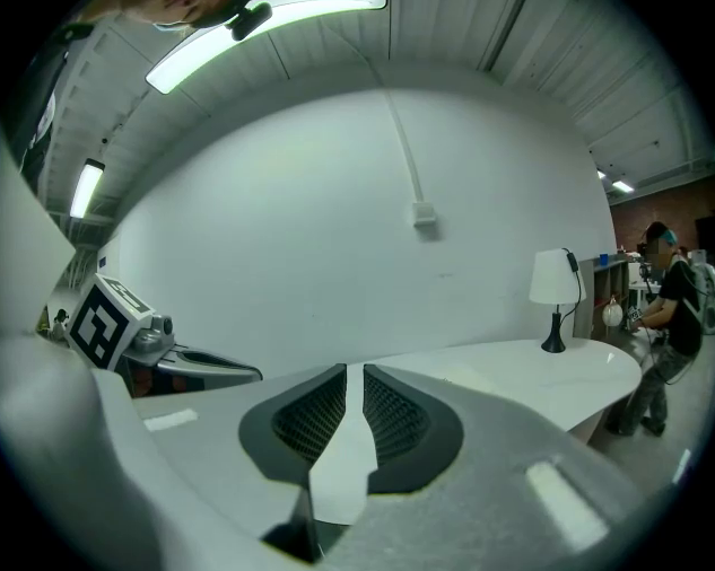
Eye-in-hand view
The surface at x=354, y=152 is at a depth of 0.665 metres.
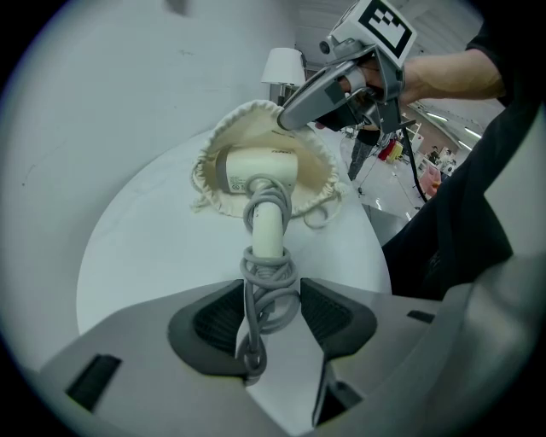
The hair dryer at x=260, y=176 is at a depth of 0.160 metres.
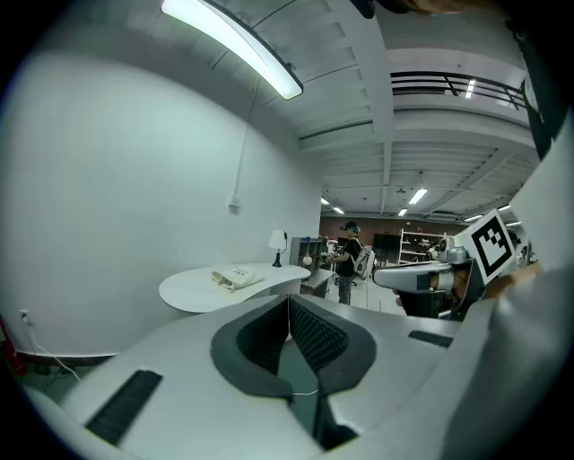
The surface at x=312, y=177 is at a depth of 2.297 metres.
